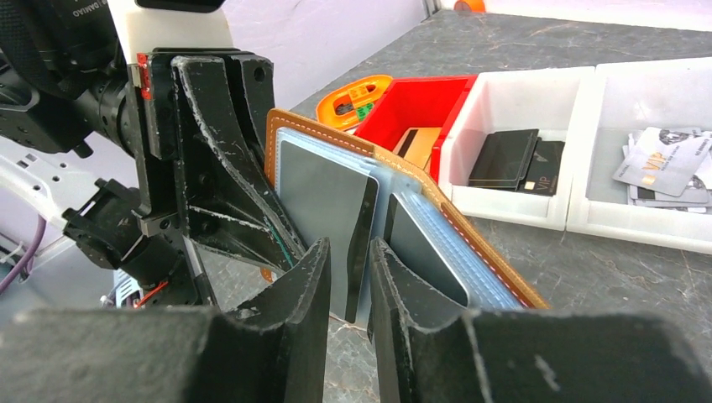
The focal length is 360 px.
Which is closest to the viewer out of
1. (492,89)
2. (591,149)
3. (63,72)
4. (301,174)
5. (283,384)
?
(283,384)

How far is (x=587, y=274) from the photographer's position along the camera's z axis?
0.312 metres

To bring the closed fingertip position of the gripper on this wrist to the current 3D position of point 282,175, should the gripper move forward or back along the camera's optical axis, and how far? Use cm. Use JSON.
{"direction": "forward", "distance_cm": 2.6}

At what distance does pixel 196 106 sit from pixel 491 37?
0.641m

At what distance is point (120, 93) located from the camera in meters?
0.209

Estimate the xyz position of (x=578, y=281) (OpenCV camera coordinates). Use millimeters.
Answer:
(194, 68, 310)

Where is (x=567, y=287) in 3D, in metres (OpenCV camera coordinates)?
(0.183, 0.073, 0.310)

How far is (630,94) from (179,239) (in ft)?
1.955

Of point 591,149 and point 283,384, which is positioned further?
point 591,149

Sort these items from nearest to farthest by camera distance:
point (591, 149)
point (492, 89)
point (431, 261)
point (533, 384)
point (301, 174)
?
point (533, 384), point (431, 261), point (301, 174), point (591, 149), point (492, 89)

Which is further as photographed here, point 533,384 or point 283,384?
point 283,384

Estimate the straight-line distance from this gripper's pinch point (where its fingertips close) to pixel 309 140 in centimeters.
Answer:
4.9

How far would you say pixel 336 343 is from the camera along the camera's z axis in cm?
35.0

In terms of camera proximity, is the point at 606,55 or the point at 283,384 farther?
the point at 606,55

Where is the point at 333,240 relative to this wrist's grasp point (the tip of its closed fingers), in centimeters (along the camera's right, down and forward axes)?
(-0.8, 0.1, 2.0)

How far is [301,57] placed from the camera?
2.572ft

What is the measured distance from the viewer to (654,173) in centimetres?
34.3

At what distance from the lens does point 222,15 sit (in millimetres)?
184

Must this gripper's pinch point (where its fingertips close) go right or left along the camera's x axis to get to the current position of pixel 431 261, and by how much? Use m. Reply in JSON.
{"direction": "right", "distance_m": 0.025}

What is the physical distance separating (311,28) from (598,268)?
692mm

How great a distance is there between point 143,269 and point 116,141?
1.002 feet

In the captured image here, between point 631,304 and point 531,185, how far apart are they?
145 mm

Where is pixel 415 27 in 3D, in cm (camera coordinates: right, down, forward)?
(13.7, -39.3, 81.0)

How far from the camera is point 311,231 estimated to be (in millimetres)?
177

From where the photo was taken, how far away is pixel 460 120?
1.286ft

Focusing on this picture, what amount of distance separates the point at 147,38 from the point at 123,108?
0.062 metres

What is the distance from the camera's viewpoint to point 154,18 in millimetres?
162
